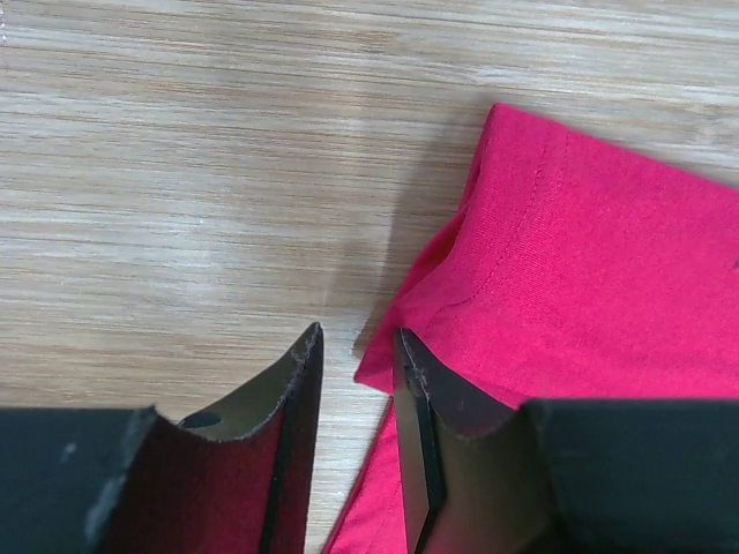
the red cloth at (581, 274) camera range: 14.9 cm
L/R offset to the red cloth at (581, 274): Right by 7.3 cm
